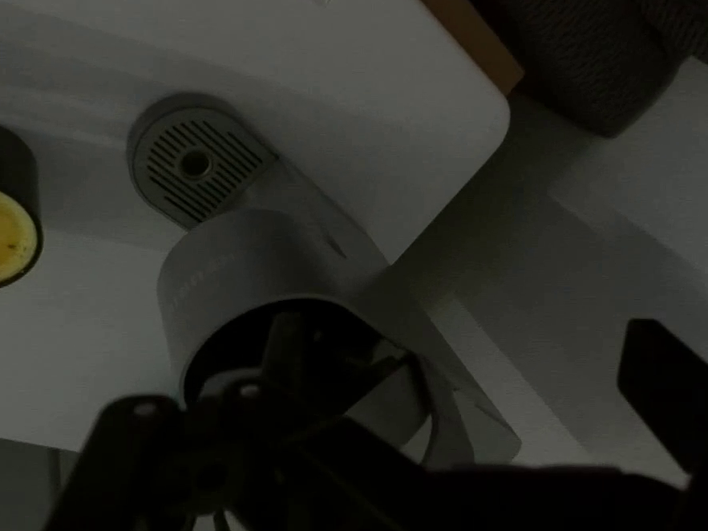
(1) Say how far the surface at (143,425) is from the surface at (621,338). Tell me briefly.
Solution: It comes to 70.5 cm.
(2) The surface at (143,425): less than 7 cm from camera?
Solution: no
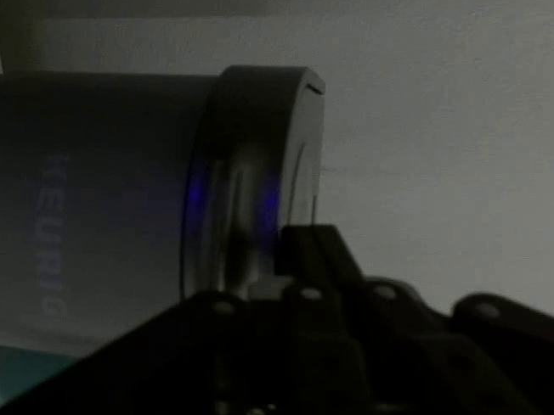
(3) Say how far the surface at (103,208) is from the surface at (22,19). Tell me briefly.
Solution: It comes to 62.3 cm.
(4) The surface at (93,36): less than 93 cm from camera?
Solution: yes
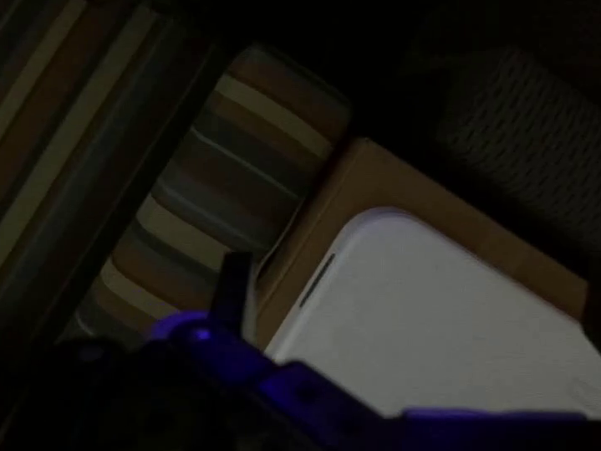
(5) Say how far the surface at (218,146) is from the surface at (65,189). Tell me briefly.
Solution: It comes to 27.0 cm.
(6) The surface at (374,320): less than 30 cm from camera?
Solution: no
